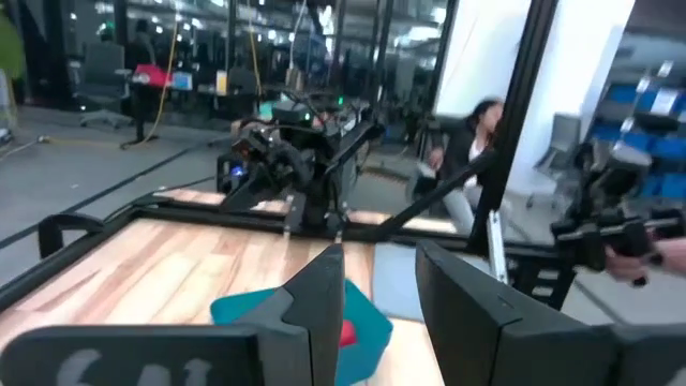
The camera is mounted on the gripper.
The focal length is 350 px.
Is point x=384, y=342 or is point x=430, y=87 the farther one from the camera? Answer in JSON. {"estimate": "point x=430, y=87"}
So how far away from us is point x=95, y=40 in this picture? (Unit: m) A rough figure will do. Answer in JSON. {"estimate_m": 3.9}
Relative to the camera, is point x=1, y=148 nearer than point x=241, y=187? Answer in JSON. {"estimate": false}
Tell me the distance from the camera to point x=16, y=293. (Unit: m) A rough figure will do. Answer in JSON. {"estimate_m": 0.4}
How far is point x=620, y=45 from where the picture was taken? (Unit: m) A rough figure will do. Answer in JSON. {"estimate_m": 3.7}
Compute the norm of the vector from point x=620, y=45 to point x=95, y=40. (Unit: m) A rough figure will do. Answer in JSON. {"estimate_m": 5.8}
